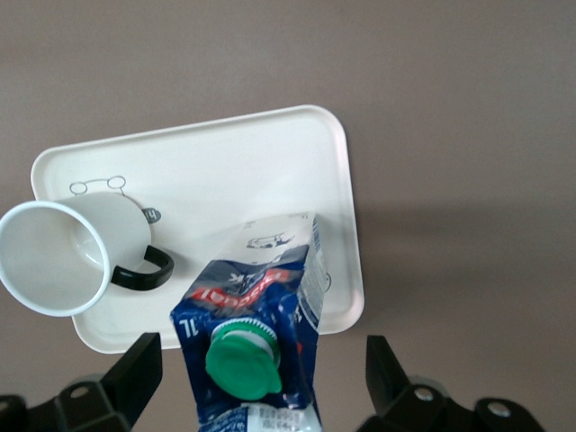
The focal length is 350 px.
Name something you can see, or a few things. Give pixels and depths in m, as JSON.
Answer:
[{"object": "cream tray", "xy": [226, 166], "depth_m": 0.332}, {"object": "milk", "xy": [256, 332], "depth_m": 0.149}, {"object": "cup", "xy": [57, 257], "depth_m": 0.326}]

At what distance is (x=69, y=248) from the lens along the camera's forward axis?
13.53 inches

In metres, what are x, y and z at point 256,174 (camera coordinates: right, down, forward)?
(-0.032, -0.041, 0.331)

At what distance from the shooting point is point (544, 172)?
31.1cm

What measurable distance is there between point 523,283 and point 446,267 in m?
0.075

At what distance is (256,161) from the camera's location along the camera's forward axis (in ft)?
1.079

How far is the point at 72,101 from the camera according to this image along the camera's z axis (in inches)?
13.07

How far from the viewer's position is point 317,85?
312 mm

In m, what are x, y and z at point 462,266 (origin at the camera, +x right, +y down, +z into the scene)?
(0.166, 0.048, 0.335)

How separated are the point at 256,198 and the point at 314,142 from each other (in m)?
0.076

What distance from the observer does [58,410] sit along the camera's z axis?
99 mm

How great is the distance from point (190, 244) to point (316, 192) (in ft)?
0.449

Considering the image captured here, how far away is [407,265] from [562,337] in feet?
0.560

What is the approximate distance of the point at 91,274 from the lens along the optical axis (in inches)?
13.53

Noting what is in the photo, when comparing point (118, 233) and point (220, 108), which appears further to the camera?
point (220, 108)

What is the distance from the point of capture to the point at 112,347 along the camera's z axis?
37.7 cm

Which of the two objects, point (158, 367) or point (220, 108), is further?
point (220, 108)

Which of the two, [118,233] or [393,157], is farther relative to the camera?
[393,157]
